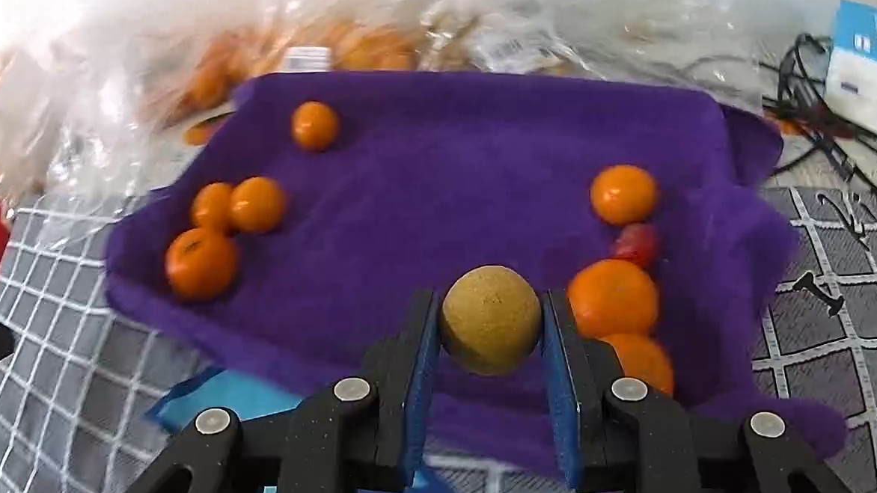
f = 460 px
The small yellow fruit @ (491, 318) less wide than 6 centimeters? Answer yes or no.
Yes.
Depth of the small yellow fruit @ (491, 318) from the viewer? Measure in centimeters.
~10.5 centimeters.
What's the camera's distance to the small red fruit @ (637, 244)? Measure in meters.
~0.206 meters.
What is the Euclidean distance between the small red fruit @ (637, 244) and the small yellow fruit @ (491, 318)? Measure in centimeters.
~12.2 centimeters.
